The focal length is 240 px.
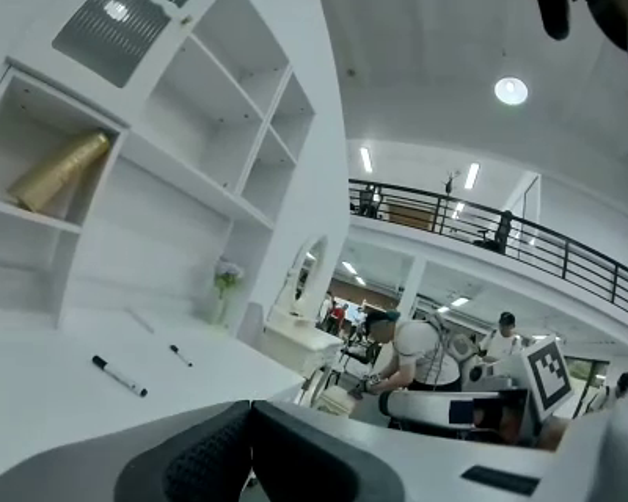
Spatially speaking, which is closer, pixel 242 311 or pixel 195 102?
pixel 195 102

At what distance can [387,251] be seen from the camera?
487.4cm

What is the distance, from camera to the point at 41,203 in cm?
28.8

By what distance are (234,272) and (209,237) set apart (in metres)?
0.26

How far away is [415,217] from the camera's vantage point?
517.1cm

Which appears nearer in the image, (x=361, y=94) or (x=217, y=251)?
(x=217, y=251)

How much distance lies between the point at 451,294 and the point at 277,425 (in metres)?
6.09

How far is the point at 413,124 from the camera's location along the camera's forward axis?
486.3 cm

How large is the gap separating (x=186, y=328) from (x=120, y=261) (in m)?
0.38

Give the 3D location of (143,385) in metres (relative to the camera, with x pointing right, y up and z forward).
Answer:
(-0.349, -0.281, 0.360)

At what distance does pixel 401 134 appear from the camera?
512.4 cm

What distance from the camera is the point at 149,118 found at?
67.9 cm

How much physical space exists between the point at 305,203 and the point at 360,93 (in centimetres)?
406.6

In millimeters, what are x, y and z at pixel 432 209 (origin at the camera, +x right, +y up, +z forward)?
(2557, 923, 5153)

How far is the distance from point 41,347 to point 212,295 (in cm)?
83.2

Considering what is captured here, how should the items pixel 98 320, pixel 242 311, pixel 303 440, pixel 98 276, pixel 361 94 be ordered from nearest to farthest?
pixel 303 440, pixel 98 320, pixel 98 276, pixel 242 311, pixel 361 94

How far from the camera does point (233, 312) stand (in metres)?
1.05

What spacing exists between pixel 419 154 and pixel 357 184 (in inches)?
62.74

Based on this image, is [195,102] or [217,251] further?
[217,251]

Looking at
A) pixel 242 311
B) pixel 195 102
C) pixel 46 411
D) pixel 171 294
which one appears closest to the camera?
pixel 46 411

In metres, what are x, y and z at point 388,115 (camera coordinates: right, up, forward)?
(1.636, 2.835, 4.860)

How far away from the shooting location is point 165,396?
36.6 centimetres

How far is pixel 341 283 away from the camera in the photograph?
5.81m
